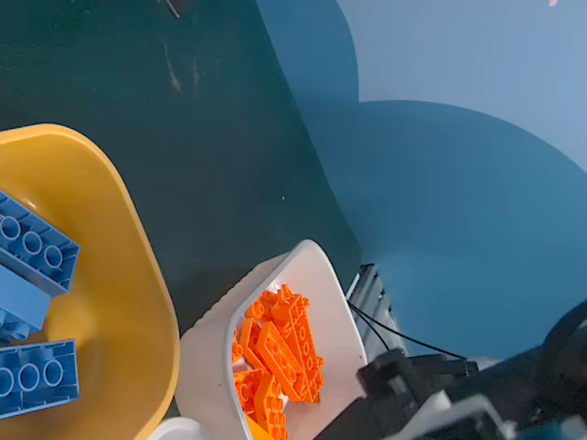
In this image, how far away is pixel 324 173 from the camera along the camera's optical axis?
2.655ft

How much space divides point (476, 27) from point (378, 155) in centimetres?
20.7

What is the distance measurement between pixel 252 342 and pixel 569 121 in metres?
0.543

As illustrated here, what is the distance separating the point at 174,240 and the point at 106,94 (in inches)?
5.12

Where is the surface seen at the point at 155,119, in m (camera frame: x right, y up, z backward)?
(-0.127, 0.084, -0.428)

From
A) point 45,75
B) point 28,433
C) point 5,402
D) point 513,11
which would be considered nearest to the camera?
point 5,402

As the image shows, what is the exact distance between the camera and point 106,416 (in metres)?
0.269

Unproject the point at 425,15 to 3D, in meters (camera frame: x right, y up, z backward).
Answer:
(0.175, 0.269, -0.747)

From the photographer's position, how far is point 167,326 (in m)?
0.290

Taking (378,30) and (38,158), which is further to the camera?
(378,30)

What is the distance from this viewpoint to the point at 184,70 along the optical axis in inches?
19.81

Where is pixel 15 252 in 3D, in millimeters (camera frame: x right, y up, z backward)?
(-156, -19, -248)

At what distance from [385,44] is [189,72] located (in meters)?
0.365

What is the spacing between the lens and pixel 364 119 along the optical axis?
814 mm

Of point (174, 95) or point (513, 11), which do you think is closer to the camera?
point (174, 95)

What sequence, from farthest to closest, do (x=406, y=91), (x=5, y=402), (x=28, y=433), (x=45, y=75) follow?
(x=406, y=91)
(x=45, y=75)
(x=28, y=433)
(x=5, y=402)

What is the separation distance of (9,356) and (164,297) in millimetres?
92

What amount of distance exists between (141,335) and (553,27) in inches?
26.25

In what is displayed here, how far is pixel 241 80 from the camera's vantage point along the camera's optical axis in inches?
24.75

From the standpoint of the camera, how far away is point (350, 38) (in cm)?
77.3

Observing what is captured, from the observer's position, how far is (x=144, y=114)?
16.34 inches

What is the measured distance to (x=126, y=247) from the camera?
0.936 ft

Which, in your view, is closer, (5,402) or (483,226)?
(5,402)
